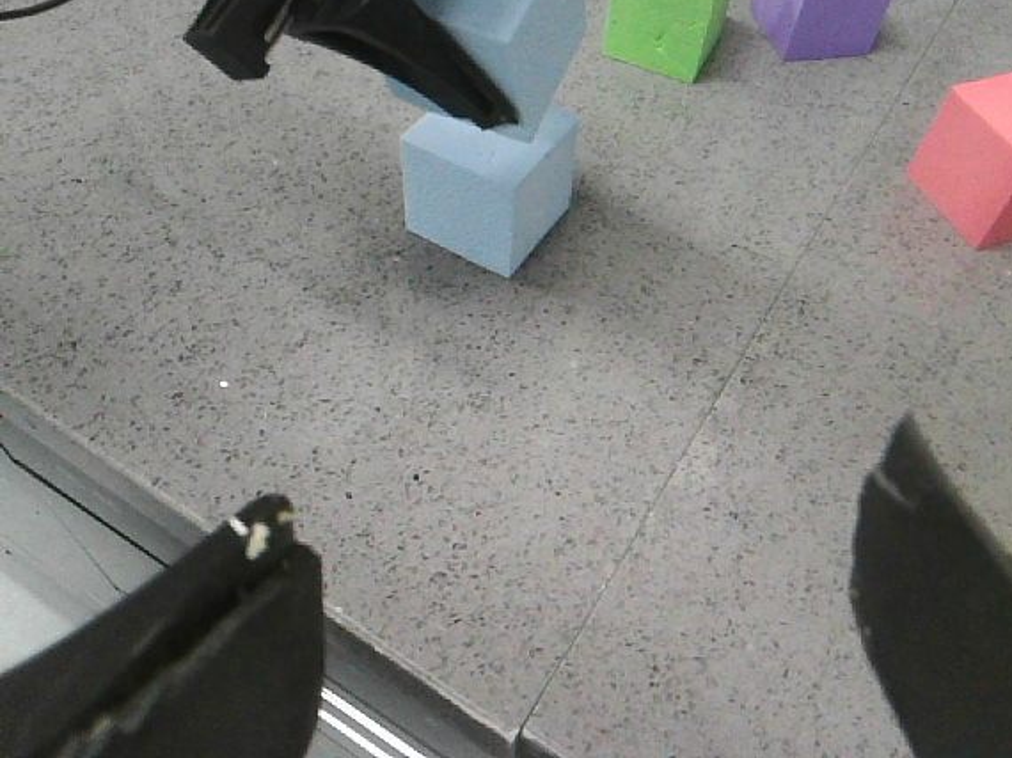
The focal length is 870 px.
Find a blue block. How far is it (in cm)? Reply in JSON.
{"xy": [487, 194], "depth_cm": 38.1}
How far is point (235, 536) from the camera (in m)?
0.099
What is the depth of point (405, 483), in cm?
34.5
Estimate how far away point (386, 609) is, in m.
0.314
